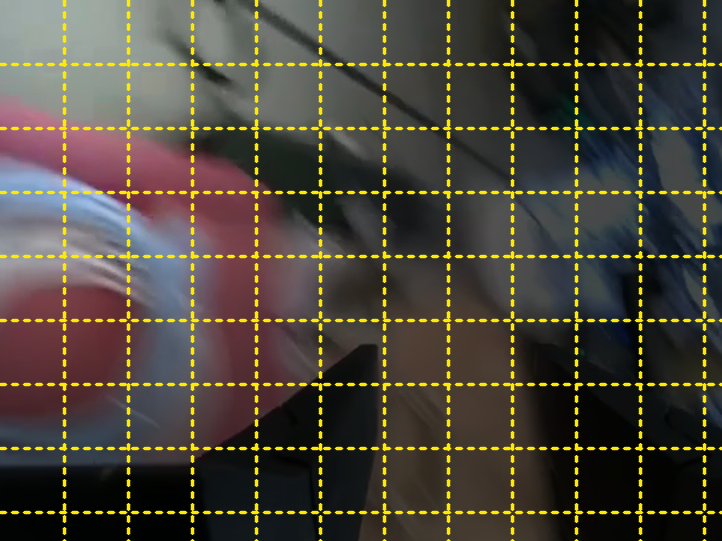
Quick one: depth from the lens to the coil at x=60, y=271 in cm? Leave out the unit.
24
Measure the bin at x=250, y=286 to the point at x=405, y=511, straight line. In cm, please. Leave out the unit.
27
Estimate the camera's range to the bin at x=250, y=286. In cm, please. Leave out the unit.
30
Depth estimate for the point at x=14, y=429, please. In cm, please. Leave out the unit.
21
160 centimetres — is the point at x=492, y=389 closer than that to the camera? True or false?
true
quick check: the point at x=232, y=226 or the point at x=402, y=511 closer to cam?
point at x=232, y=226
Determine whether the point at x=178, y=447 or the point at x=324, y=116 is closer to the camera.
point at x=178, y=447
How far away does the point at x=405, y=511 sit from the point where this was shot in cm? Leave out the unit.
43
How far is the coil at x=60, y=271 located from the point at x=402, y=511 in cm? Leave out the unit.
33
